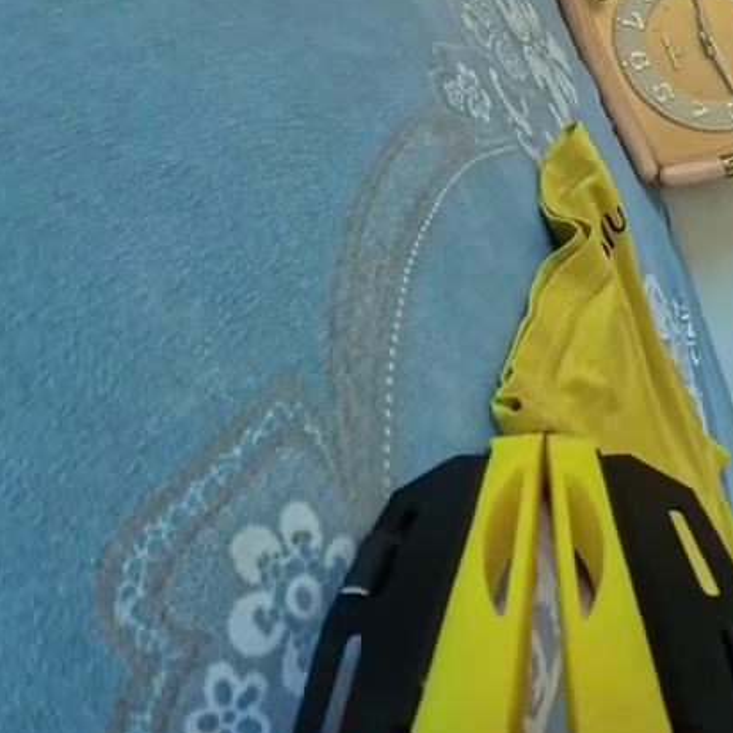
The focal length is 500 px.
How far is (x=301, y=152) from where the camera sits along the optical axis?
0.207 metres

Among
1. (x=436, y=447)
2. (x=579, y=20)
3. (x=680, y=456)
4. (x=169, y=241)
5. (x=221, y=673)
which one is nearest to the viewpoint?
(x=221, y=673)

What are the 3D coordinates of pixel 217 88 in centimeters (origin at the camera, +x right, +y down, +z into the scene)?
(-6.4, -10.7, 18.4)

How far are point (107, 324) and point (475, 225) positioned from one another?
22.3 centimetres

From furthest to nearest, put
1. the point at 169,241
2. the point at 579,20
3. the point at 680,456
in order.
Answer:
1. the point at 579,20
2. the point at 680,456
3. the point at 169,241

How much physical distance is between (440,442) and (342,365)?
5.7 centimetres

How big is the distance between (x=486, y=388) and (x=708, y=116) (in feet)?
2.924

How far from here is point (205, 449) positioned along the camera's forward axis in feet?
0.463

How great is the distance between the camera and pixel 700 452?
0.571 meters

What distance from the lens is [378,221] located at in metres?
0.229

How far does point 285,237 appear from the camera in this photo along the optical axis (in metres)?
0.188

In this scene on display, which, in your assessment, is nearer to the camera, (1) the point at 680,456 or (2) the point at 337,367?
(2) the point at 337,367

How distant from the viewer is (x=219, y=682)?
4.55 inches

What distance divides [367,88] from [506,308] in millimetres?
148

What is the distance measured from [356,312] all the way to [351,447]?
55 mm

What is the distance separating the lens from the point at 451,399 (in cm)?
22.7

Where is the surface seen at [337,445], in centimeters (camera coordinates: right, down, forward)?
(-1.1, 2.6, 17.3)

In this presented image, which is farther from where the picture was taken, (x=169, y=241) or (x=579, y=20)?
(x=579, y=20)

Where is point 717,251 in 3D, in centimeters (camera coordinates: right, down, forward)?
(75.5, -29.5, 92.1)

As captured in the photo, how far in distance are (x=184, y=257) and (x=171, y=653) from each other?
4.35 inches

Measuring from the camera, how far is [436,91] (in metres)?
0.314

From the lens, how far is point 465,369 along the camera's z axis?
0.798 ft

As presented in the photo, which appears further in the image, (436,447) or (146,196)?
(436,447)
